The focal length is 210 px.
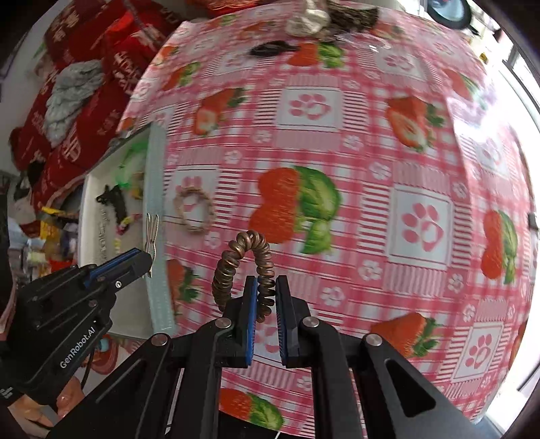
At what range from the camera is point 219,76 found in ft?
0.85

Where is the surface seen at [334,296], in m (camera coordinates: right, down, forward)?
(0.061, 0.058, 0.168)

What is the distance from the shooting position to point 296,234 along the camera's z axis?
18.7 centimetres

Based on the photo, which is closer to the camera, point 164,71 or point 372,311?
point 372,311

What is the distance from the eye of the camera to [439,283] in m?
0.14

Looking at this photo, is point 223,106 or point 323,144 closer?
point 323,144

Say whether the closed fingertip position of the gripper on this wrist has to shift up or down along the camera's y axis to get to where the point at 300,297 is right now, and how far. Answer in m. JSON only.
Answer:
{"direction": "down", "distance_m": 0.023}

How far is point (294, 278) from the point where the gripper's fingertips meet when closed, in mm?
58

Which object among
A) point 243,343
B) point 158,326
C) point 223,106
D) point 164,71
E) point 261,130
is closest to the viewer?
point 243,343

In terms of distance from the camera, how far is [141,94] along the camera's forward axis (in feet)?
1.09

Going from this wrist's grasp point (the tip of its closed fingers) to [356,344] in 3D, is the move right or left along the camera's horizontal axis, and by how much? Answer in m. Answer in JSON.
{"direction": "right", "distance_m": 0.035}

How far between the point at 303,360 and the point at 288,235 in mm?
132

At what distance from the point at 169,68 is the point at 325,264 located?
50.0 cm

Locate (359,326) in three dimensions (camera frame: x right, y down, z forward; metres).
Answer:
(0.084, 0.084, 0.157)

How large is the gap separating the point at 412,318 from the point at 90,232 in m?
0.49

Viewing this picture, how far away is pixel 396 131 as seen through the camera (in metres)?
0.17

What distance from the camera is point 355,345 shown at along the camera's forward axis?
0.222 ft

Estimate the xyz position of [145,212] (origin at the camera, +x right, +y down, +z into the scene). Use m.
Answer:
(-0.133, -0.021, 0.206)

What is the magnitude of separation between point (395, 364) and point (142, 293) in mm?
273

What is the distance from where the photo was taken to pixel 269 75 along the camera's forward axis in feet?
0.75

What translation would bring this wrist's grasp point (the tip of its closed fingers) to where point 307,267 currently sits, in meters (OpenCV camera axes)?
(0.037, -0.004, 0.050)

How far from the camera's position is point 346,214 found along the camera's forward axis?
0.18m

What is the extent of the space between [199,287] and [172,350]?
14.9 cm

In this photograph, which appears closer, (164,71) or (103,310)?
(103,310)

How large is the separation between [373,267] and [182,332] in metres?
0.21

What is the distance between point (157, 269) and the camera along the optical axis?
0.21 metres

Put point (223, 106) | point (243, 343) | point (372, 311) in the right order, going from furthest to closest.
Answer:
point (223, 106) > point (372, 311) > point (243, 343)
